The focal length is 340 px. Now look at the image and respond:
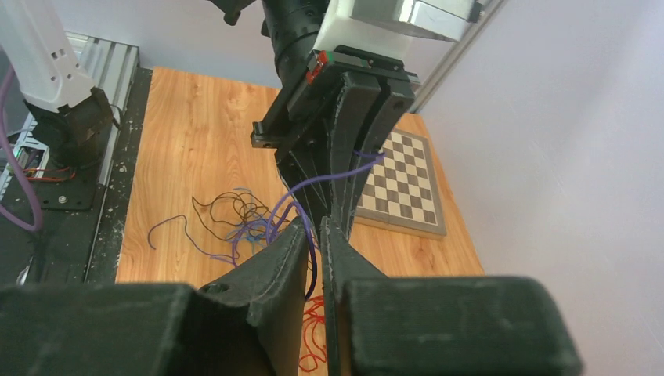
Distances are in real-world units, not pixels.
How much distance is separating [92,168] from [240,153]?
0.248 m

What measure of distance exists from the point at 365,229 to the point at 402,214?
0.290 ft

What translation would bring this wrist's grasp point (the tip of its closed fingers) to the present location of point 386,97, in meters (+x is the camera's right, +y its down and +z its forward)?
(0.038, -0.068, 0.040)

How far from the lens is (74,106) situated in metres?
0.428

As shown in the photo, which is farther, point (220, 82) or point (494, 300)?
point (220, 82)

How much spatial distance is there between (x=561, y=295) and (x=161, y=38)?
934 millimetres

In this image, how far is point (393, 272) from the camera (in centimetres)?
65.0

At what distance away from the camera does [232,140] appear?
0.684 meters

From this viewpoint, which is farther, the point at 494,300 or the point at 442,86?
the point at 442,86

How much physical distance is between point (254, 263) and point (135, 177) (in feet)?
1.857

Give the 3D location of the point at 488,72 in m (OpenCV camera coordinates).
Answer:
(0.371, -0.263, 0.772)

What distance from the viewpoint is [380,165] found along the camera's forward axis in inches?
30.16

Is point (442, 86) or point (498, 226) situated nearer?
point (498, 226)

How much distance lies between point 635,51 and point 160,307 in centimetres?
72.8

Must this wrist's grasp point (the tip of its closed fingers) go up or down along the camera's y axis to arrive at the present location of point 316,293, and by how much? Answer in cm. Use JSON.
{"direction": "down", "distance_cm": 16.4}

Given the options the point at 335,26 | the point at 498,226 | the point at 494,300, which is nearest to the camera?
the point at 494,300

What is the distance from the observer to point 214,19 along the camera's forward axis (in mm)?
699

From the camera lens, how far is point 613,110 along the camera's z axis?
0.539 meters

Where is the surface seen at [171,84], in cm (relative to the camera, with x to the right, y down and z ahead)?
(-33.3, -21.5, 70.6)

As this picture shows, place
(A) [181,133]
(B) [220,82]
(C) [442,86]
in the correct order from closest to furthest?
(A) [181,133] → (B) [220,82] → (C) [442,86]

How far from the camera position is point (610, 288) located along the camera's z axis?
0.522 metres

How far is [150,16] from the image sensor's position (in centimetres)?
67.6

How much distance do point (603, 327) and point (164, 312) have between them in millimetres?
700

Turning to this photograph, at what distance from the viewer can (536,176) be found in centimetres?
64.7

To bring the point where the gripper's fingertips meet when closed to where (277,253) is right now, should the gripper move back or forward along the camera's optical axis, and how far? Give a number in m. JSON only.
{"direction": "back", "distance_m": 0.050}

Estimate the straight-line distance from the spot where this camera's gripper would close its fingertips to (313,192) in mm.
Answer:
81

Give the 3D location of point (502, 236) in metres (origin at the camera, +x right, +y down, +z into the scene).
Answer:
(0.366, 0.107, 0.704)
